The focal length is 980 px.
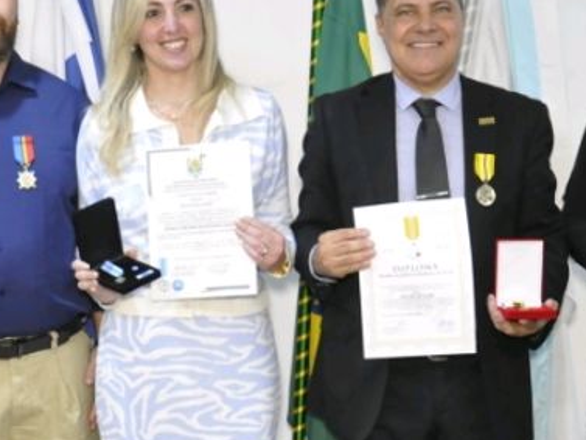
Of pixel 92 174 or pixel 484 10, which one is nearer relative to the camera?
pixel 92 174

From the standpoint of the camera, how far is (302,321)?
305cm

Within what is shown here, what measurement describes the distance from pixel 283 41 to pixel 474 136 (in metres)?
1.34

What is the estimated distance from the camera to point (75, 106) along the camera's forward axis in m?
2.70

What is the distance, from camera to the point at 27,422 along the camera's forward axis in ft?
8.39

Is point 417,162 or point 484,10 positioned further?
point 484,10

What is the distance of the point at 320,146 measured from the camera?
8.14 ft

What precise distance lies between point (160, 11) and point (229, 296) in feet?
2.50

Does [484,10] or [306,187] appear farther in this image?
[484,10]

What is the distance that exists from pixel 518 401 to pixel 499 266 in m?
0.36

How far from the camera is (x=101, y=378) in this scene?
2.52 metres

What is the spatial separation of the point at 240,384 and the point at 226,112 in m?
0.71

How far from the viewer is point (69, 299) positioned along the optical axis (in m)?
2.59

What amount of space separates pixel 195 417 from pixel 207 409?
37mm

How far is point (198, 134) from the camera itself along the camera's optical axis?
8.40ft

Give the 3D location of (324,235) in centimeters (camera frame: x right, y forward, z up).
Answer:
(7, 235, -4)

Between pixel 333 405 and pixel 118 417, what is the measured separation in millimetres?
555

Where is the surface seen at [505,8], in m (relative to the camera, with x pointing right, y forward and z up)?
(0.70, 3.35, 0.70)

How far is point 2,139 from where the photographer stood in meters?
2.53

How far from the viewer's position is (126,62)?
259cm

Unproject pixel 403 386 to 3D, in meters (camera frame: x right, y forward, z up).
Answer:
(0.26, 2.36, -0.40)
